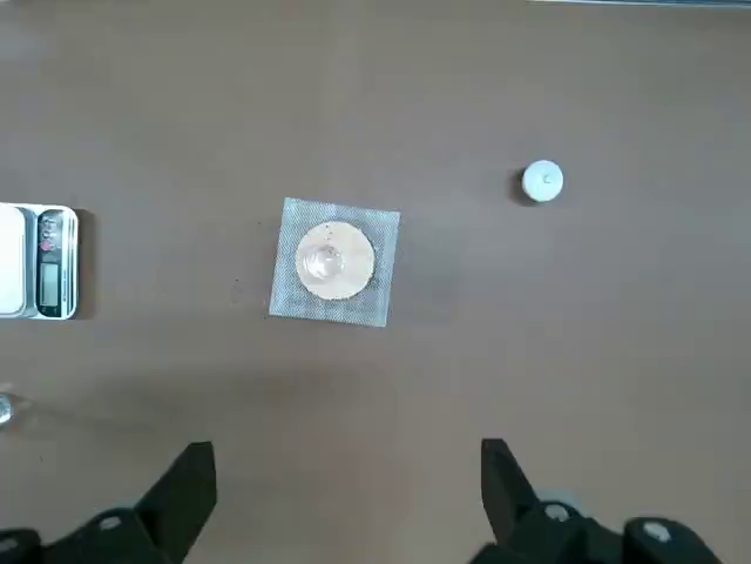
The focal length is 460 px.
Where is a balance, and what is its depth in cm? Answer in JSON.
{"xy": [38, 234], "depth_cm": 57.6}
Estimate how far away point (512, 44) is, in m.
0.597
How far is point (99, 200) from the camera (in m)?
0.603
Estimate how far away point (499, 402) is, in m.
0.618
